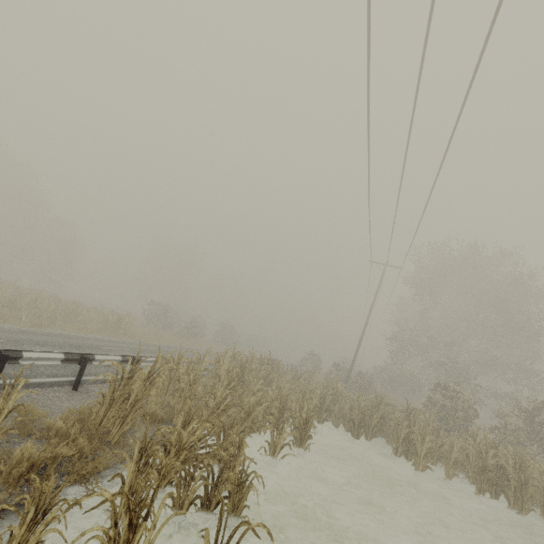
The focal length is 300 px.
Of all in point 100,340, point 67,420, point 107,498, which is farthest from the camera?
point 100,340

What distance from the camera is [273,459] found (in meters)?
7.62

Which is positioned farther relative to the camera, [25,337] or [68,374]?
[25,337]

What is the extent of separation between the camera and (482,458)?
973cm

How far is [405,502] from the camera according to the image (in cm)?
840

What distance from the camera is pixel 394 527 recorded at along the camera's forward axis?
7.01 meters

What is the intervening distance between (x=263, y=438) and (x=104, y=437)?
21.1 feet

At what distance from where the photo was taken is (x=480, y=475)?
957 cm

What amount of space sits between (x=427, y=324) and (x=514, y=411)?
16.0 meters

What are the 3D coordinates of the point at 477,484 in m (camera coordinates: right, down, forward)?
(6.63, 6.93, 9.67)

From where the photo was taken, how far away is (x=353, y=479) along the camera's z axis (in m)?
9.05

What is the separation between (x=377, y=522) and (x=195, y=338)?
27.5 m

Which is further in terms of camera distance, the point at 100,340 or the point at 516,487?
the point at 100,340

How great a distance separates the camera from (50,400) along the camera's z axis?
6.58 m

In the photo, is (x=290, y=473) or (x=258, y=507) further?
(x=290, y=473)

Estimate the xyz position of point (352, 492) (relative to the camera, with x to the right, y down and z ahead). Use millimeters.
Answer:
(2247, 6233, 8249)

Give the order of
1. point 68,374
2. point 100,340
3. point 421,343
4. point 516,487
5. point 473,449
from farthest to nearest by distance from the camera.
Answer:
point 421,343
point 100,340
point 473,449
point 516,487
point 68,374

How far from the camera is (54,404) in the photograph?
640 cm

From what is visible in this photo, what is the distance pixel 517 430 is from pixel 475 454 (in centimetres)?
844

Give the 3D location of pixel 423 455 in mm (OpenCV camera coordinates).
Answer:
(5158, 6300, 10154)
